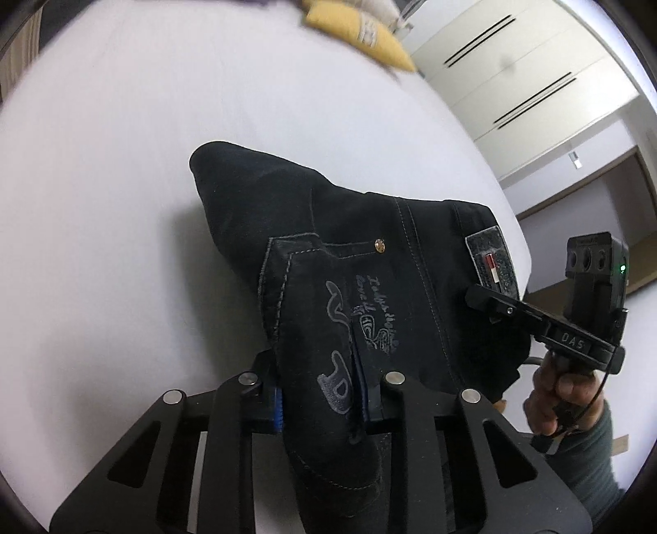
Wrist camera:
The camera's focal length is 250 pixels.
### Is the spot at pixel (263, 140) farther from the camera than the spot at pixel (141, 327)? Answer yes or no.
Yes

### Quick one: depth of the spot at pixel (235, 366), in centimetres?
13.4

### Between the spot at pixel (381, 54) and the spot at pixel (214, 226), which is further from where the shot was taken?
spot at pixel (381, 54)

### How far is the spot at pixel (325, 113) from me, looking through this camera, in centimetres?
28.8

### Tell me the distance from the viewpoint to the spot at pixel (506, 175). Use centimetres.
181.0

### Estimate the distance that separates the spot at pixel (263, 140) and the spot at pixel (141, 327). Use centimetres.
18.5

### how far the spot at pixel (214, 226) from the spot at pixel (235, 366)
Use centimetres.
8.1

